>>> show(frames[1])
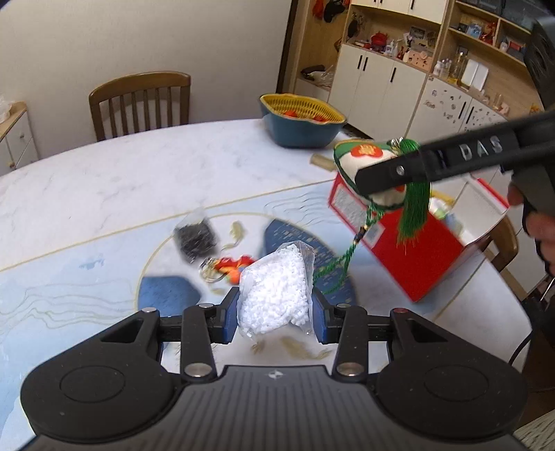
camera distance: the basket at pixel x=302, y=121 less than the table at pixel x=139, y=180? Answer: no
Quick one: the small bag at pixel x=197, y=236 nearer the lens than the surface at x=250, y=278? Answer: no
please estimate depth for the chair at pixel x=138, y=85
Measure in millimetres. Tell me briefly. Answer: It's roughly 863mm from the lens.
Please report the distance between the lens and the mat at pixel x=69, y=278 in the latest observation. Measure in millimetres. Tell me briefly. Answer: Depth: 240mm.
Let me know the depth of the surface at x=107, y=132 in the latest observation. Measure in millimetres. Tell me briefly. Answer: About 917mm from the camera.
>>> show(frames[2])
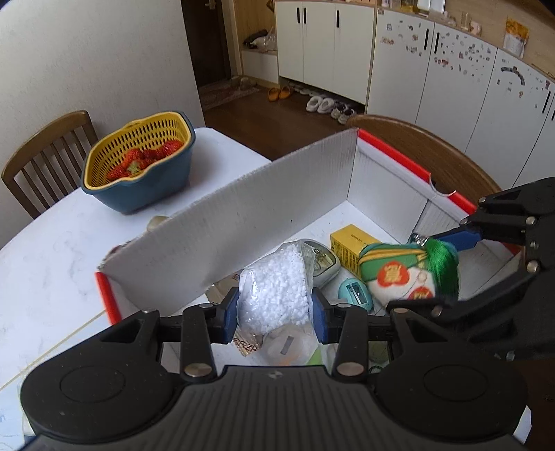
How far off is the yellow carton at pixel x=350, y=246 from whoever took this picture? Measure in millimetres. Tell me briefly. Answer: I'd say 241mm.
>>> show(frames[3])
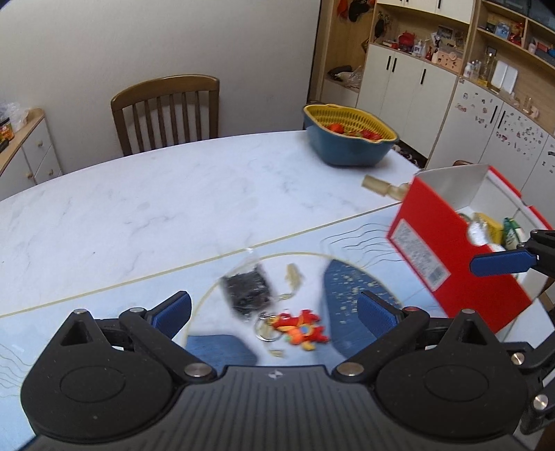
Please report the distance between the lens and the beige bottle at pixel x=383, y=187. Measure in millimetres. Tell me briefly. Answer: Estimated at 430mm.
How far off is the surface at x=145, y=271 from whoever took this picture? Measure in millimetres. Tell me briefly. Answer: Approximately 281mm.
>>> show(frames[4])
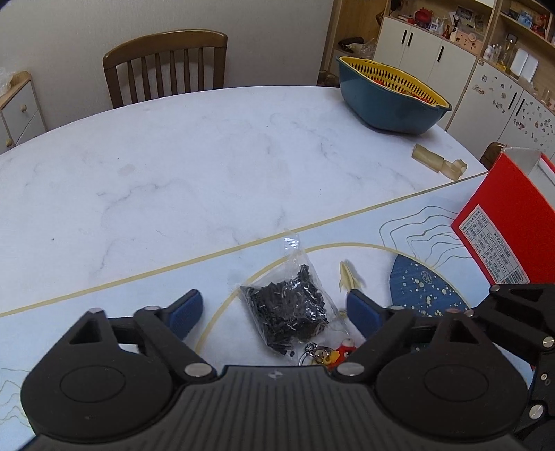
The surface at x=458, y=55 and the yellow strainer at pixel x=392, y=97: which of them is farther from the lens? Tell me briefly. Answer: The surface at x=458, y=55 sits farther back.
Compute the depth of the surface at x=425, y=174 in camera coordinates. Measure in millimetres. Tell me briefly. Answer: Maybe 303mm.
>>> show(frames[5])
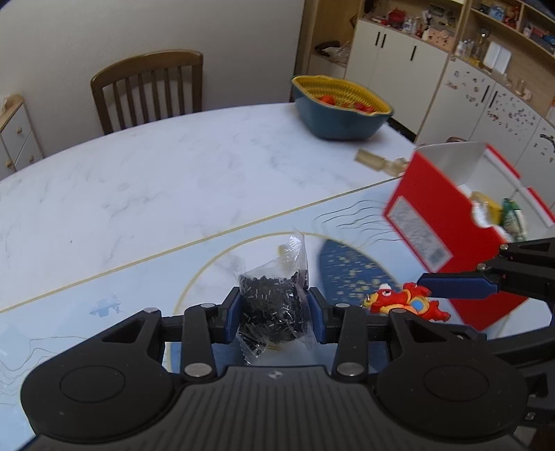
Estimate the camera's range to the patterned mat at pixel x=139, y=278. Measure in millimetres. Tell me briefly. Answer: 239mm or so.
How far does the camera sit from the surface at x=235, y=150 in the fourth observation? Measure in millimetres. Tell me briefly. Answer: 277mm, roughly.
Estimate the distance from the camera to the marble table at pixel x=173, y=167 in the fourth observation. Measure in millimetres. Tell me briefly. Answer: 249mm from the camera.
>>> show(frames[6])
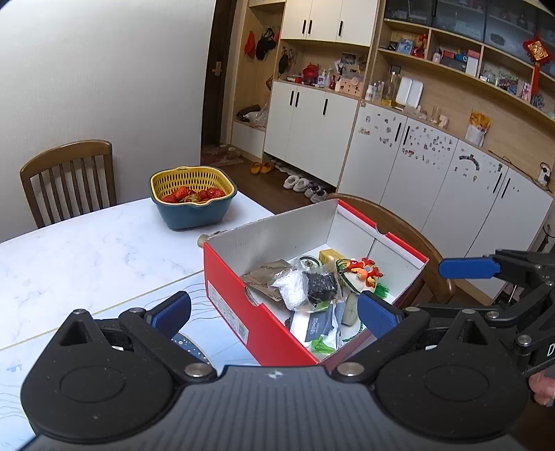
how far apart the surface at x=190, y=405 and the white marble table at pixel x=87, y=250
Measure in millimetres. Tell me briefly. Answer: roughly 509mm
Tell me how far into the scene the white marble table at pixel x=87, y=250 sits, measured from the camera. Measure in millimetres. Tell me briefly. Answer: It's roughly 415mm from the lens.
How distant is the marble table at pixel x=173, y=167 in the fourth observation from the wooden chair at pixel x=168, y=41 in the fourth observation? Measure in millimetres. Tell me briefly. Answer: Approximately 794mm.
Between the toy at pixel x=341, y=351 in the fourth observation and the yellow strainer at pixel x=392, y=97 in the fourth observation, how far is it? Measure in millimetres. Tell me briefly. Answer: Roughly 306mm in a straight line.
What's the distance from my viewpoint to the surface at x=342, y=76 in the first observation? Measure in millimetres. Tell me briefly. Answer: Approximately 2235mm.
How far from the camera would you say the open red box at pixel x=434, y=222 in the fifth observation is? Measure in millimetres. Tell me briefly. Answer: 259mm, roughly.
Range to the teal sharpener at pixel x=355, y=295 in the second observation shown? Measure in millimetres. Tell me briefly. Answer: The depth is 234mm.
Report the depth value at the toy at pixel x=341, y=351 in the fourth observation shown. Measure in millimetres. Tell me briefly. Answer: 147mm or so.
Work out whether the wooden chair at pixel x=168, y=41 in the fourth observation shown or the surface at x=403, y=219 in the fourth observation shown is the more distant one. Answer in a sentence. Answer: It's the wooden chair at pixel x=168, y=41 in the fourth observation shown.
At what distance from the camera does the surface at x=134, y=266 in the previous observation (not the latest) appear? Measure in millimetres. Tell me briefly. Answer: 246mm or so.
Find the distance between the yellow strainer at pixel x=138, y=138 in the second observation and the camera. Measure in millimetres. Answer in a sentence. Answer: The yellow strainer at pixel x=138, y=138 in the second observation sits about 391mm away.
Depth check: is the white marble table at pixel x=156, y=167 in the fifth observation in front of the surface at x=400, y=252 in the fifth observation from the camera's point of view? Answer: no
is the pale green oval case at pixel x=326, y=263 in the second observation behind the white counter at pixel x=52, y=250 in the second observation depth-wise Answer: no
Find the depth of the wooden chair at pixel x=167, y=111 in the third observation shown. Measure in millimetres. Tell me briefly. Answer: That's 966mm.
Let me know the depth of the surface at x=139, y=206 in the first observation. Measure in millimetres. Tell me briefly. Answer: Roughly 344mm.
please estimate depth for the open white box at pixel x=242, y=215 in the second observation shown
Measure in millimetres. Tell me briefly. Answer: Estimated at 233mm.
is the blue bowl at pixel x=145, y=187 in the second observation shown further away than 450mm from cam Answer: no
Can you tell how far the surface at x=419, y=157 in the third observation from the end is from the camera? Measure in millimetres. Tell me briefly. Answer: Approximately 316mm.
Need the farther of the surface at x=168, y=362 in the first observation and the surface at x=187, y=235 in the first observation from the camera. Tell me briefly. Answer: Farther: the surface at x=187, y=235 in the first observation
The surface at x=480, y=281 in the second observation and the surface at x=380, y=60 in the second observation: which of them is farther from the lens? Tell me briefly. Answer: The surface at x=380, y=60 in the second observation.
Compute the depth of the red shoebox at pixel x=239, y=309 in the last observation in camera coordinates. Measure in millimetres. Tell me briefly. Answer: I'd estimate 302mm.
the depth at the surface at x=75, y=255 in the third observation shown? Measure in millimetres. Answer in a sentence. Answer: The surface at x=75, y=255 in the third observation shown sits about 280mm away.
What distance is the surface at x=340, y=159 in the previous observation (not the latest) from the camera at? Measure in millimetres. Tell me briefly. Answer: Maybe 412mm.
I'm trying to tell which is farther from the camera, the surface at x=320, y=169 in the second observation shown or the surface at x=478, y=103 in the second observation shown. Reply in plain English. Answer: Looks like the surface at x=478, y=103 in the second observation shown.
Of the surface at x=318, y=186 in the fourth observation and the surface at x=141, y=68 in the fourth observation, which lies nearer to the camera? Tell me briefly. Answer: The surface at x=318, y=186 in the fourth observation, it seems.
